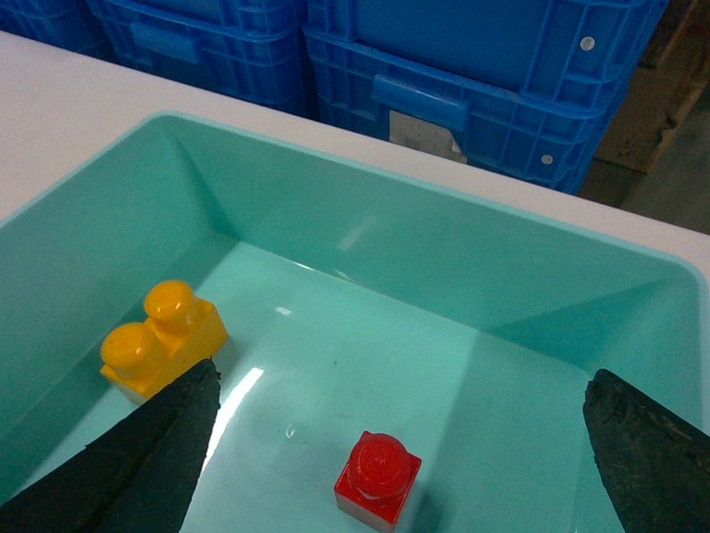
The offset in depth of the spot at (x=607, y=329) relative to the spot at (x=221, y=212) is -8.6 cm.
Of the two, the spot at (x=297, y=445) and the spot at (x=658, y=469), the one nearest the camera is the spot at (x=658, y=469).
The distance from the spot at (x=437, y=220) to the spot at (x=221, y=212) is 16.7 cm.
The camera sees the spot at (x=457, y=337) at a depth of 29.1 cm.
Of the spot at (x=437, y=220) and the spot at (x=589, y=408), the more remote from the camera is the spot at (x=437, y=220).
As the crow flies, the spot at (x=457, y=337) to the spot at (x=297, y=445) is 12.0 cm.
